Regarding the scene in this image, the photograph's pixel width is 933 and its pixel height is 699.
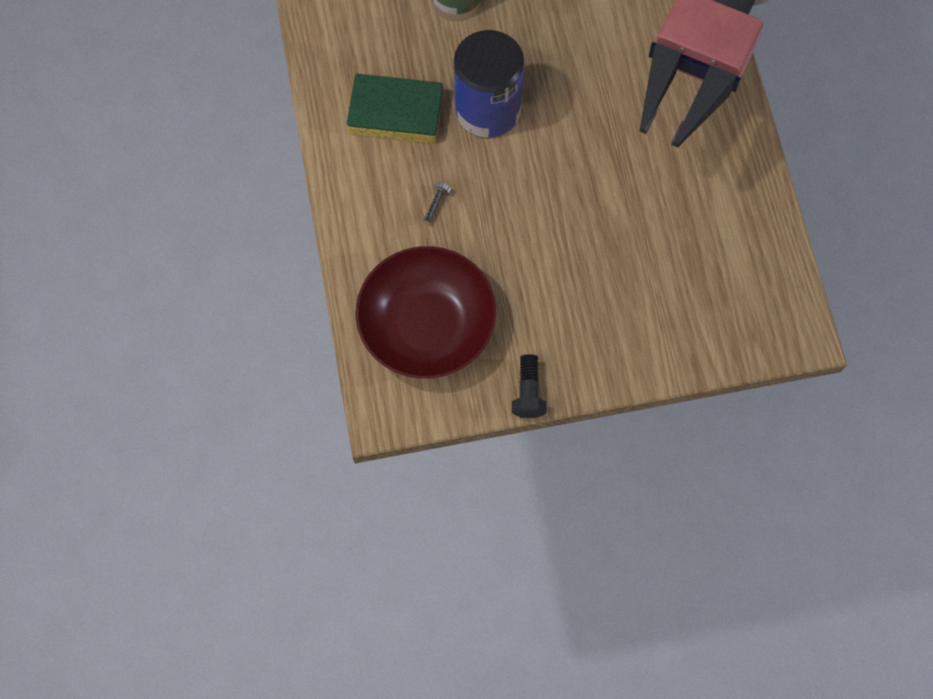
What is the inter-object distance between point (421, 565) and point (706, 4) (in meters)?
1.094

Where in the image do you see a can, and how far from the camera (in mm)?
(488, 83), 1301 mm

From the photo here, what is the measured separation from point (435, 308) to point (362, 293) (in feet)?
0.268

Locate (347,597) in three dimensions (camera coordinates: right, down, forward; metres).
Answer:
(-0.193, 0.403, 2.033)

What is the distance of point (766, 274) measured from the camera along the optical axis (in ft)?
4.430

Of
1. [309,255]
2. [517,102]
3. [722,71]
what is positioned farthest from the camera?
[309,255]

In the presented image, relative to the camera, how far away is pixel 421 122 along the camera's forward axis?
4.535 ft

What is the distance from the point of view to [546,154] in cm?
139.7

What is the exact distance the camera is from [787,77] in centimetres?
232.1

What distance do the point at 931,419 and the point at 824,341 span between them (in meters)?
0.898

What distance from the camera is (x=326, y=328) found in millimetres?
2176

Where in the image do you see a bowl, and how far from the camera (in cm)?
(425,312), 133.6 cm

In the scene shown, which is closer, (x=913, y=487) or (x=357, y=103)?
(x=357, y=103)

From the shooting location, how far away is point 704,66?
127.2 centimetres

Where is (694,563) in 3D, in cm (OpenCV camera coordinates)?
(37.3, 35.0, 204.6)

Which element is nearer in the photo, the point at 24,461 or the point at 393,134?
the point at 393,134

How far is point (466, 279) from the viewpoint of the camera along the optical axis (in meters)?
1.330

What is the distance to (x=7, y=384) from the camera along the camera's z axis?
84.64 inches

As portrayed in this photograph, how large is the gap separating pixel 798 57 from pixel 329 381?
1.059 m
